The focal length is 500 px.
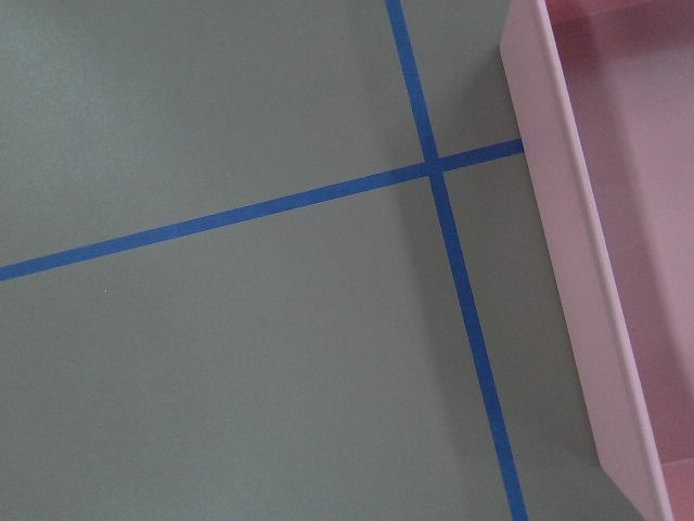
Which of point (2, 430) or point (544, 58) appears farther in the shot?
point (2, 430)

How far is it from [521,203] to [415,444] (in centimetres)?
16.4

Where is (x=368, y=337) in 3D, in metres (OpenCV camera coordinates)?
(0.013, 0.047, 0.320)

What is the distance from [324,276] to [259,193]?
2.68 inches

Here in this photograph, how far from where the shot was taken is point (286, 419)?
323 millimetres

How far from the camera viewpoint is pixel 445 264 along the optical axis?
12.49 inches

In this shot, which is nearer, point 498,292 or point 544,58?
point 544,58

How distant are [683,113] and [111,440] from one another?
1.356 ft

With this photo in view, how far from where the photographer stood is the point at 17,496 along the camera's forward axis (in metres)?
0.337

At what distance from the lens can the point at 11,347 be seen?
0.339 m

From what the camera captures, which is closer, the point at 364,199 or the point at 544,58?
the point at 544,58

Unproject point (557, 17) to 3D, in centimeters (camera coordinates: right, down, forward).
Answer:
(12.6, -14.7, 30.2)

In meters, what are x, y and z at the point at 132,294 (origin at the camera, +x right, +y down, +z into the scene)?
(-0.142, 0.021, 0.333)

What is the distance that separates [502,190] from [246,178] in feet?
0.535

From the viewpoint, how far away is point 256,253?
12.86 inches

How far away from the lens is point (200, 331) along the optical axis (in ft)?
1.079

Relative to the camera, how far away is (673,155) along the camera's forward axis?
300mm

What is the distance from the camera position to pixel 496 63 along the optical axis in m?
0.316

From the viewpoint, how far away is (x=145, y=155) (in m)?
0.333

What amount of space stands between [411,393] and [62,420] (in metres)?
0.232

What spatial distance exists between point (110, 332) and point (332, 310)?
0.487 feet
